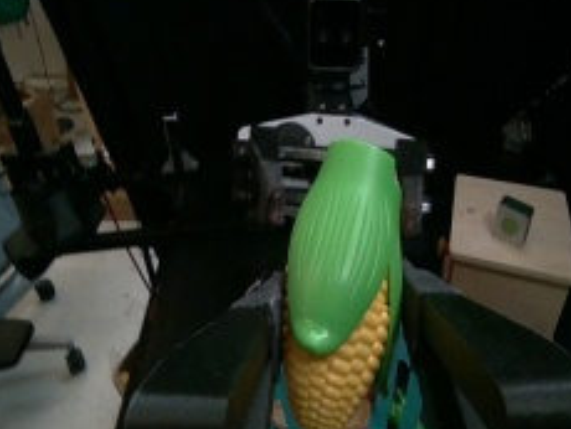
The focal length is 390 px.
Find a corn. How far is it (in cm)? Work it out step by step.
Position in the image: (323, 390)
Opposite edges: (287, 367), (381, 358)
Size in the image = √((381 − 287)² + (367 − 358)²) = 94 px
Actual size ≈ 2.9 cm
Distance from the camera = focal length × actual size / size in the image = 390 × 2.9 / 94 = 12.0 cm
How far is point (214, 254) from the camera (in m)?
0.662
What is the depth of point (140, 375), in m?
0.518
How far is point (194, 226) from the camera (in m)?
0.683
